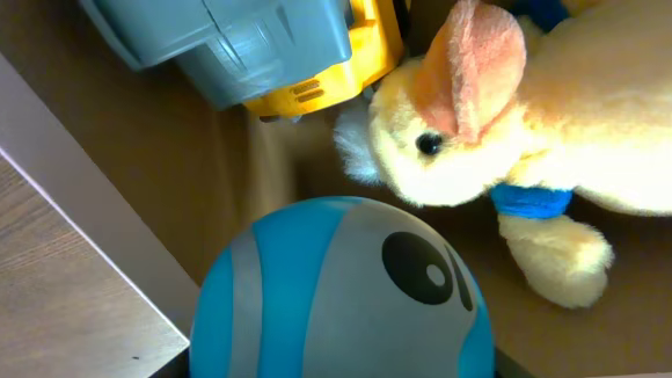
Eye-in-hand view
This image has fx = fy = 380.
the blue-and-grey ball at x=343, y=313 alignment move from the tool axis ... 0 cm right, 3 cm up
tool-frame up/down offset to the grey-and-yellow toy at x=239, y=46 ... 7 cm up
Image up/down needed from the gripper's centerline for the cream plush toy at x=599, y=104 ... Up
the grey-and-yellow toy at x=239, y=46 horizontal side vs hand ... Left
